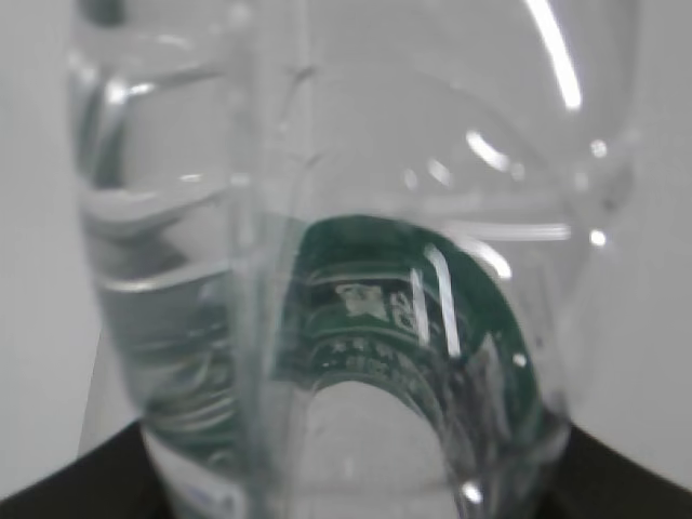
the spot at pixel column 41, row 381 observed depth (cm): 32.5
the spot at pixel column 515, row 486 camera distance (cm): 7.3
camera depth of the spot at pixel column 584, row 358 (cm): 32.4
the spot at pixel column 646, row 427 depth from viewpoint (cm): 32.0
